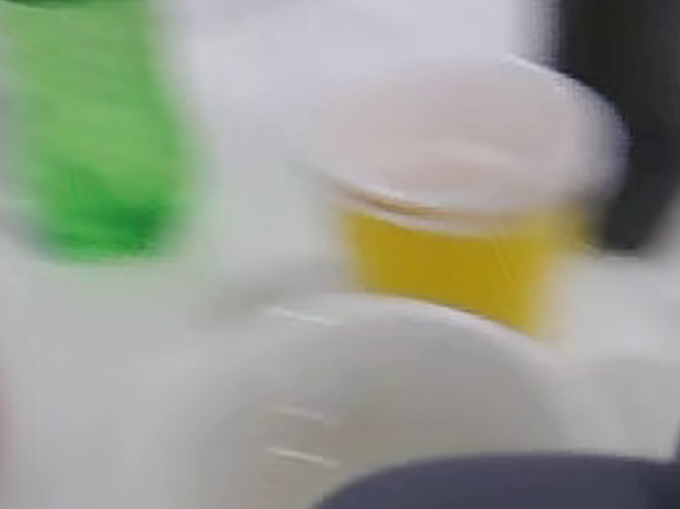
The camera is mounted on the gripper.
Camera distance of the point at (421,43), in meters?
Estimated at 0.539m.
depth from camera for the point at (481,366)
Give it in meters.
The point at (481,366) sits about 0.261m away.
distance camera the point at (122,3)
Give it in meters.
It's roughly 0.362m from the lens.
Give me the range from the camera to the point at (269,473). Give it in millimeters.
258mm from the camera.
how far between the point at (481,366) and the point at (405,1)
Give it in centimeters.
Estimated: 33.8cm.
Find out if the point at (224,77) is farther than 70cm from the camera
nope
